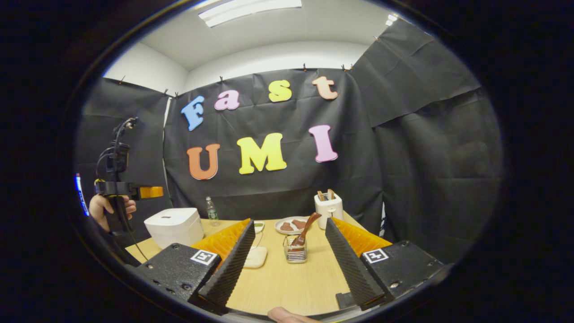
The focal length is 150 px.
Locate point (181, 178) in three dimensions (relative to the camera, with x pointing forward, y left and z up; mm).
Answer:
(1002, 922, -141)

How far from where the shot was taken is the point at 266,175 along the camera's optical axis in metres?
1.040

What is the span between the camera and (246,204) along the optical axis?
3.312 feet

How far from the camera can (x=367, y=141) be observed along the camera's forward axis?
39.21 inches

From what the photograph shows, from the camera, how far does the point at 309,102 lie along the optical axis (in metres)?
1.077

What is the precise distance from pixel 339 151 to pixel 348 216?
21.14 inches

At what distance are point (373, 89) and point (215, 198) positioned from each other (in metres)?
1.601

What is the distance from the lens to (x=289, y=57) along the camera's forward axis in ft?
4.582

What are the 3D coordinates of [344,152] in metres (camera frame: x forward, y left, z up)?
(1.029, -0.430, 0.097)

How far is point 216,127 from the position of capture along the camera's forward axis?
1073mm

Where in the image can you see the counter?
(287,277)

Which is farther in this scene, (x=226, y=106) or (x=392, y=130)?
(x=226, y=106)

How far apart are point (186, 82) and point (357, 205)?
2987 millimetres

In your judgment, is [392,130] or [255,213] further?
[255,213]

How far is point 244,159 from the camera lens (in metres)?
1.053

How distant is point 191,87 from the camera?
1.520 m

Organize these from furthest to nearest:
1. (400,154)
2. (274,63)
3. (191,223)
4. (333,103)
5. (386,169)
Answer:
1. (274,63)
2. (333,103)
3. (386,169)
4. (400,154)
5. (191,223)

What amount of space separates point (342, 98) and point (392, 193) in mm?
952
